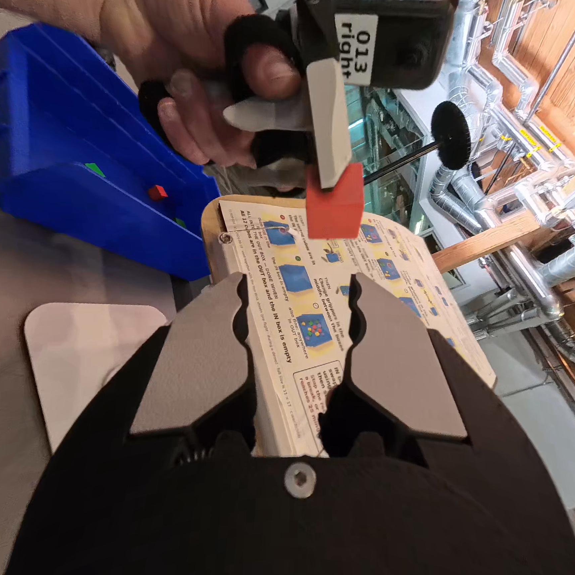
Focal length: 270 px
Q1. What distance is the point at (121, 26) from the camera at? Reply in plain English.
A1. 165 millimeters.

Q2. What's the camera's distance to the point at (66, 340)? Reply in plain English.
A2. Looks like 261 millimeters.

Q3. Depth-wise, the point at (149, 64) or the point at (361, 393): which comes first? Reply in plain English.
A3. The point at (361, 393) is nearer the lens.

